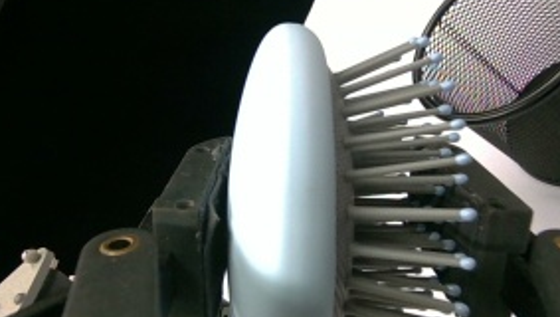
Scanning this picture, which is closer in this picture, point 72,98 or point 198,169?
point 198,169

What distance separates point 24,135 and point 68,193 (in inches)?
6.68

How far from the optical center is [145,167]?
116.1 cm

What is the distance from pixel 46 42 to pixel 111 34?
0.15m

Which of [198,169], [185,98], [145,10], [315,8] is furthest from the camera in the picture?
[185,98]

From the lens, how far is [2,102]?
952 mm

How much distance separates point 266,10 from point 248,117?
129.7 cm

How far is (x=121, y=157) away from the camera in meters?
1.12

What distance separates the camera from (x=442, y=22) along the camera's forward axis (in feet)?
0.75

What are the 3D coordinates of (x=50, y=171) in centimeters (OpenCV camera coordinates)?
(-54.8, 3.0, 103.3)

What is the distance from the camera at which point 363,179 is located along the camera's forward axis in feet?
0.28

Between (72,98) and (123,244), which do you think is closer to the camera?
(123,244)

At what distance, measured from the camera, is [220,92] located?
1248 mm

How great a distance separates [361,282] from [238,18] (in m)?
1.25

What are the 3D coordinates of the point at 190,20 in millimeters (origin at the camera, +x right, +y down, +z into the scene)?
(-243, -376, 1164)

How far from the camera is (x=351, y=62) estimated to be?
1.475 feet

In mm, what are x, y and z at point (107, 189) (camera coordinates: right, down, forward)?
(-443, 78, 1117)

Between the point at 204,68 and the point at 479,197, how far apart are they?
1.19 m

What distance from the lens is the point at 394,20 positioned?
1.369 feet

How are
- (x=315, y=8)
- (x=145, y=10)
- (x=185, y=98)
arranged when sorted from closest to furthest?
(x=315, y=8) < (x=145, y=10) < (x=185, y=98)

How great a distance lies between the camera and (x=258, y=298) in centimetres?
6.9

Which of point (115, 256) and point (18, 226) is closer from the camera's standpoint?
point (115, 256)

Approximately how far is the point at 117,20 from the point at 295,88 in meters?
1.11
